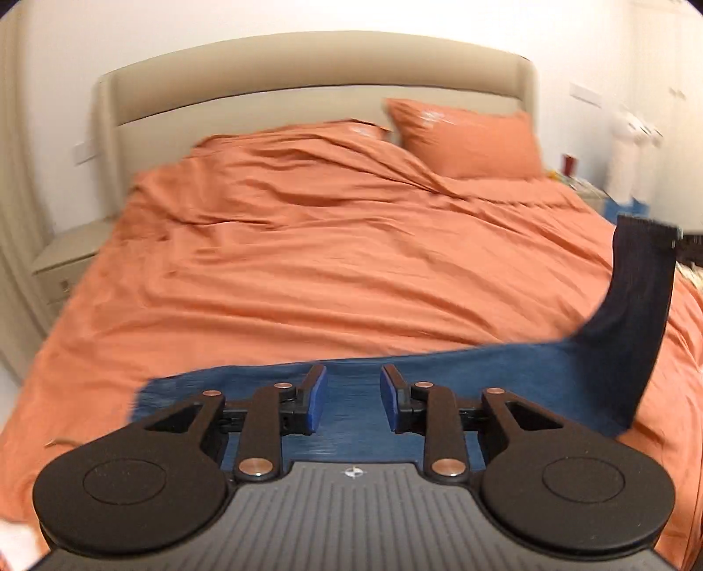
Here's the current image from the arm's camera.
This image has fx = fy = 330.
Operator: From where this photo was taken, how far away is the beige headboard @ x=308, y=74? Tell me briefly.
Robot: The depth of the beige headboard @ x=308, y=74 is 104.6 cm.
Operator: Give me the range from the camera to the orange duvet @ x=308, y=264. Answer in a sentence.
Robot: Seen from the camera, the orange duvet @ x=308, y=264 lies at a depth of 66.2 cm.
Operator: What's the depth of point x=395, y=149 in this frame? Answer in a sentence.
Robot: Relative to the camera, point x=395, y=149 sits at a depth of 96.8 cm.
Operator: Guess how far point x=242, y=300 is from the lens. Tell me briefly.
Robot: The distance between the lens and point x=242, y=300 is 56.4 cm.
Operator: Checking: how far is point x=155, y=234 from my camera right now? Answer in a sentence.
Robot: From the look of it, point x=155, y=234 is 82.7 cm from the camera.
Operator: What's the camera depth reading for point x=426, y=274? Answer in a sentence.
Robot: The estimated depth of point x=426, y=274 from the camera is 64.1 cm.
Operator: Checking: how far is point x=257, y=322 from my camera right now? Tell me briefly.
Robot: Point x=257, y=322 lies at roughly 50.8 cm from the camera.
